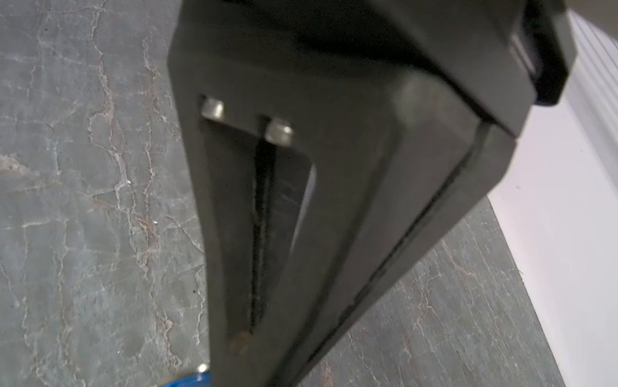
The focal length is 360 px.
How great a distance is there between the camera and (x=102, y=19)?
336mm

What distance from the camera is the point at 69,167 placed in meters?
0.260

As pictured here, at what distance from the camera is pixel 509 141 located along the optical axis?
75 millimetres

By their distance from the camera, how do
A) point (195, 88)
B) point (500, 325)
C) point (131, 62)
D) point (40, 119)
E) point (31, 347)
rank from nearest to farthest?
point (195, 88) → point (31, 347) → point (40, 119) → point (131, 62) → point (500, 325)

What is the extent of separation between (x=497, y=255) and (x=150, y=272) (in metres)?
0.487

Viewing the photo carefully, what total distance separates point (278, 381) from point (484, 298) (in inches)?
18.33

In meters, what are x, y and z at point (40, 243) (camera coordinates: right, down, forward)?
(-0.160, 0.029, 0.229)

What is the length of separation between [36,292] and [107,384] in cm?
6.4

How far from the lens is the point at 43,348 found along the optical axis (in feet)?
0.676

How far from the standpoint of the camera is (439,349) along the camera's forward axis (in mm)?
375

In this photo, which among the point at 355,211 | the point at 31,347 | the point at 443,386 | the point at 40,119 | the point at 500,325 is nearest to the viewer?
the point at 355,211

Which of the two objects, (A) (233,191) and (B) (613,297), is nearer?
(A) (233,191)

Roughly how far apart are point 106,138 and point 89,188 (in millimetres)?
43

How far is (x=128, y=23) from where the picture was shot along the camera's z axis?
1.148ft

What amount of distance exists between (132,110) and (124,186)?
0.223ft

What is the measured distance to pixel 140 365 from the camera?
0.226 metres

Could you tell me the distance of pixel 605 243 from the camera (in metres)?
0.499

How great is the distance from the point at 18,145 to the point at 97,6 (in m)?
0.154

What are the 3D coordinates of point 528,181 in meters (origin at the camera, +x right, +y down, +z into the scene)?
(0.374, -0.019, 0.596)

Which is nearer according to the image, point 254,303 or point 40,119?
point 254,303

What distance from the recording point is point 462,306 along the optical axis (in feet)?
1.415

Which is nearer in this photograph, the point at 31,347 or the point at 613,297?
the point at 31,347

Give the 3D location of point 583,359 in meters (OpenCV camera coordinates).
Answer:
(0.399, 0.225, 0.495)
